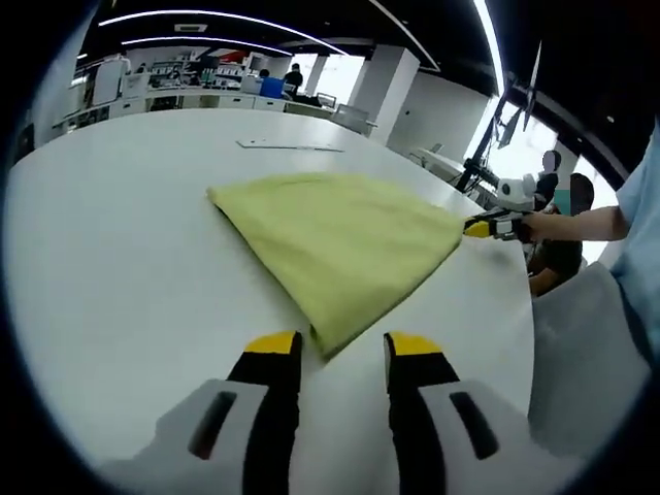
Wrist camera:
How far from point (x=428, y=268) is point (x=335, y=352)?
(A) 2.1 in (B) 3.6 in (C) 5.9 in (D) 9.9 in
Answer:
C
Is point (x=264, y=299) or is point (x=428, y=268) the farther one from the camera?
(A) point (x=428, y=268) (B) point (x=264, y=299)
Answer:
A
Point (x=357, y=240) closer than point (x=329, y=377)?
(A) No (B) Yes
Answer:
A
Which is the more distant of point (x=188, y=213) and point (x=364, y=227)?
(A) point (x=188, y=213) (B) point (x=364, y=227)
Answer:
B
